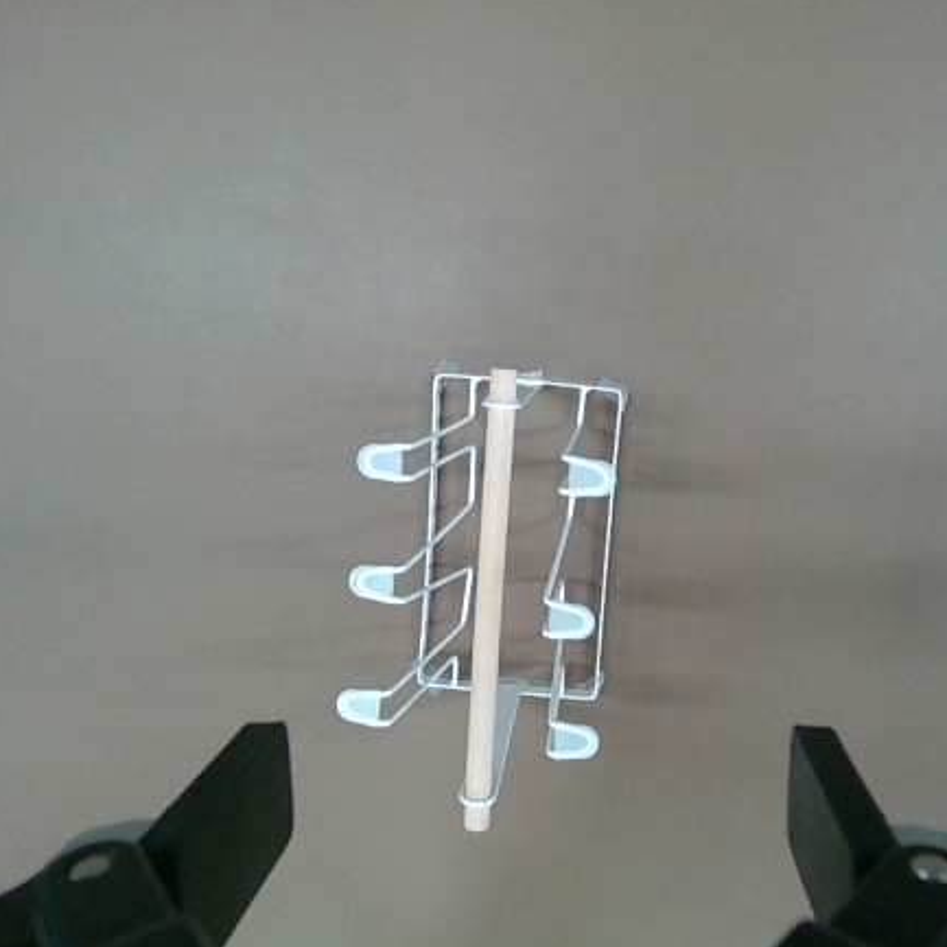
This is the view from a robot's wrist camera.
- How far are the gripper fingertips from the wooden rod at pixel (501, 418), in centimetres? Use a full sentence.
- The distance separating the wooden rod at pixel (501, 418) from the fingertips is 27.9 centimetres.
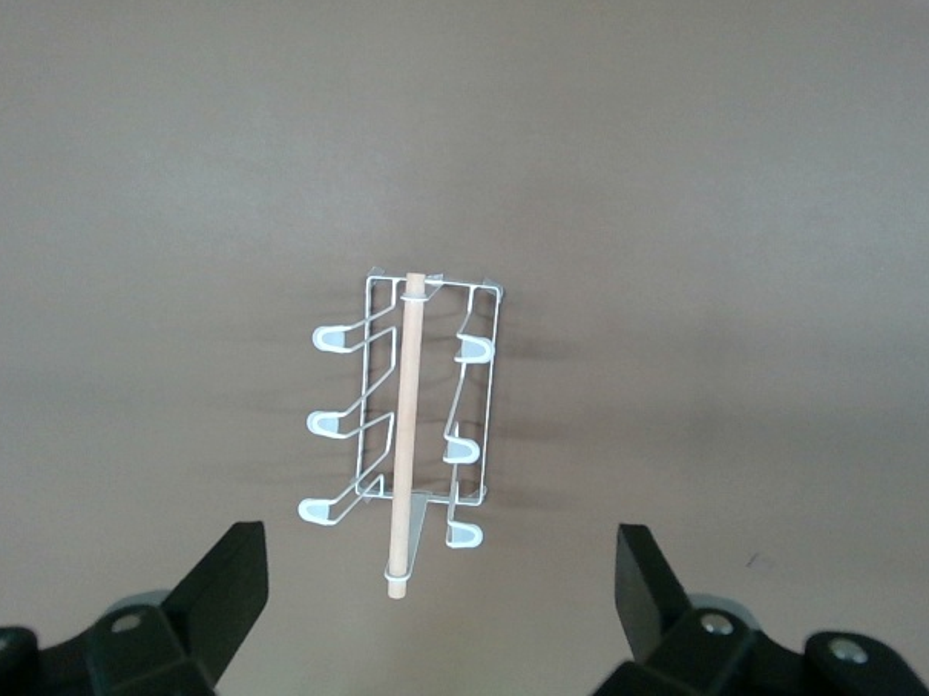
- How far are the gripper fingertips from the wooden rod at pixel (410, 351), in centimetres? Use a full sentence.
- The distance separating the wooden rod at pixel (410, 351) from the fingertips is 27.3 centimetres.
